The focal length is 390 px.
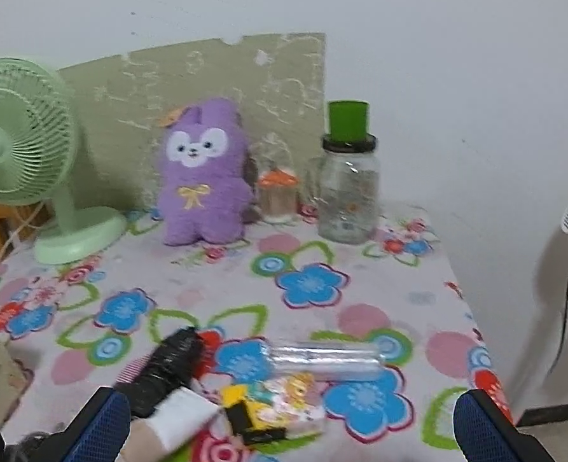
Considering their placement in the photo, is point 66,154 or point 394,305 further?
point 66,154

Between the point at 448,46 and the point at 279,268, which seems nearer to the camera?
the point at 279,268

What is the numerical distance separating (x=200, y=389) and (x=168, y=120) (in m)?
0.421

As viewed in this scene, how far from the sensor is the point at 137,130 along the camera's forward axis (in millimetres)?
628

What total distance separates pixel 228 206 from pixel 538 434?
3.810 feet

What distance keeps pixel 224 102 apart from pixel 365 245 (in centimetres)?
30.3

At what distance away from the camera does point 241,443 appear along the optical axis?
265 mm

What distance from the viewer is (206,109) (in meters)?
0.579

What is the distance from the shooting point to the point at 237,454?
25.6 centimetres

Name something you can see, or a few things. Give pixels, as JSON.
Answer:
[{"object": "clear tube", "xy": [326, 353]}]

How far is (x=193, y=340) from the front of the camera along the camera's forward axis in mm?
327

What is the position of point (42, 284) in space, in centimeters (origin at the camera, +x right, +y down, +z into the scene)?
(-35.1, 6.7, 48.7)

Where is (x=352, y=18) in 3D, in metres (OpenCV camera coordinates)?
(0.100, -0.323, 0.524)

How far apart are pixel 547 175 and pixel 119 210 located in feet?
2.611

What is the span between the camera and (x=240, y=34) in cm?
54.8

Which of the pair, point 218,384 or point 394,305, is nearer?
point 218,384

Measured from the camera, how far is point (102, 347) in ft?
1.205

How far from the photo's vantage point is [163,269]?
1.638 feet
